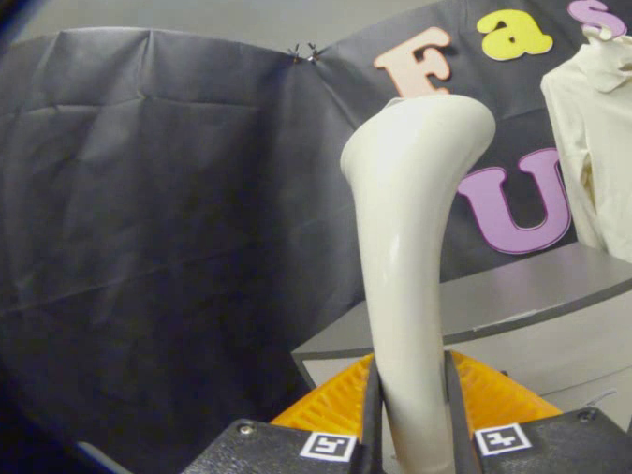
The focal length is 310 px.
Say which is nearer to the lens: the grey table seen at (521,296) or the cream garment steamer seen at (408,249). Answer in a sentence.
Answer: The grey table seen at (521,296) and the cream garment steamer seen at (408,249) differ in depth, and the closer of them is the cream garment steamer.
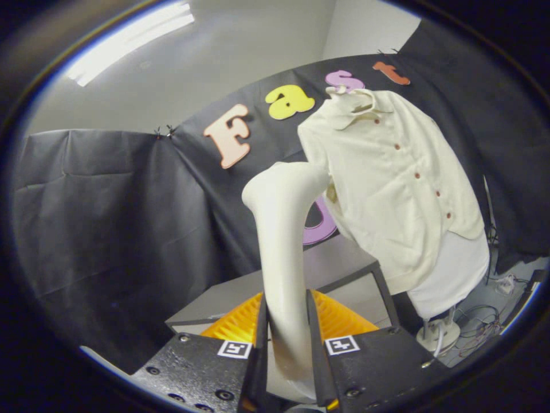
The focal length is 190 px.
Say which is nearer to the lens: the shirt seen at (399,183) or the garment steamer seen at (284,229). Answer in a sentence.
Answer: The shirt seen at (399,183) and the garment steamer seen at (284,229) differ in depth, and the closer of them is the garment steamer.
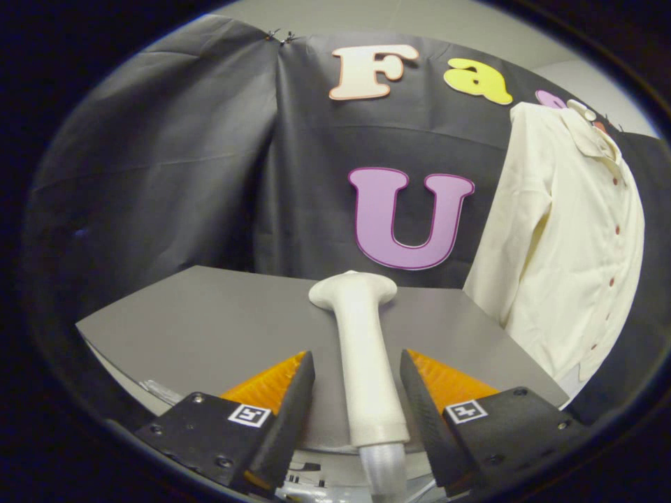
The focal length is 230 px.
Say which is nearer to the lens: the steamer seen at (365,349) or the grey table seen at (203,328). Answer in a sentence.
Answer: The steamer seen at (365,349) and the grey table seen at (203,328) differ in depth, and the closer of them is the steamer.
